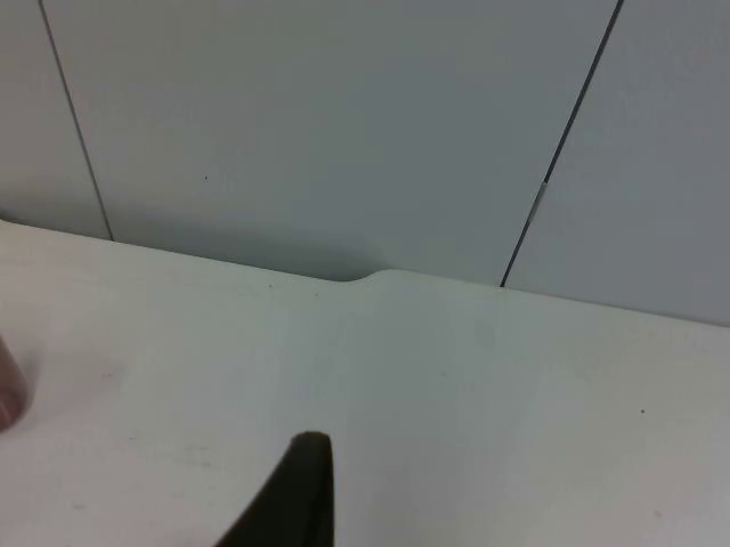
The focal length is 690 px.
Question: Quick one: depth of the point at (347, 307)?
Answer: 66.9 cm.

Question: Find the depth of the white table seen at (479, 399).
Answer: 61.7 cm.

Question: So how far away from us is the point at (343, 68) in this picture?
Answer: 51.6 cm.

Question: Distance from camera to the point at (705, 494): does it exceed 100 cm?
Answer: No.

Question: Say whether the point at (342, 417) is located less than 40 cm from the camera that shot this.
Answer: No.

